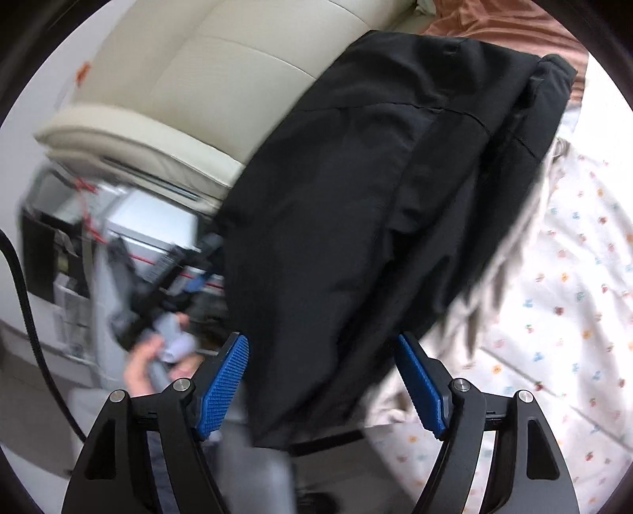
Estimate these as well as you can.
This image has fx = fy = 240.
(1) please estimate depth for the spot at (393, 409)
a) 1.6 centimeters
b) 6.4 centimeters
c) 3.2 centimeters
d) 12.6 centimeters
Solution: d
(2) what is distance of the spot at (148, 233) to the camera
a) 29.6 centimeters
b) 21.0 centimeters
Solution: a
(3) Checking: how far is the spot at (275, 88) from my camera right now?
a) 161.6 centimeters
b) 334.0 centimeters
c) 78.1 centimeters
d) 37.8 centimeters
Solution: d
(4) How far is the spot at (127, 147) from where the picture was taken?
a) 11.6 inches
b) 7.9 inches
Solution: a
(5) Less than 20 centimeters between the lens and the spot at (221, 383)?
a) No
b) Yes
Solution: b
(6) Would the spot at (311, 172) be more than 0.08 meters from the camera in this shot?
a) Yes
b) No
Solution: a
